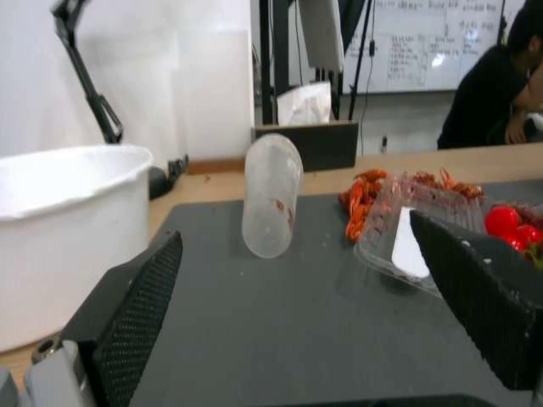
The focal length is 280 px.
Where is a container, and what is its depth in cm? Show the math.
Position in the image: (274, 170)
Opposite edges: (245, 194), (296, 197)
Size in pixels = √((296 - 245)² + (197 - 194)²) = 51 px
True size ≈ 6.1 cm
Distance = focal length · true size / size in pixels = 280 · 6.1 / 51 = 33.5 cm
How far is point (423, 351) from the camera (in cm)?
21.0
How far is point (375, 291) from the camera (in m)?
0.268
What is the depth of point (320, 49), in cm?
132.6
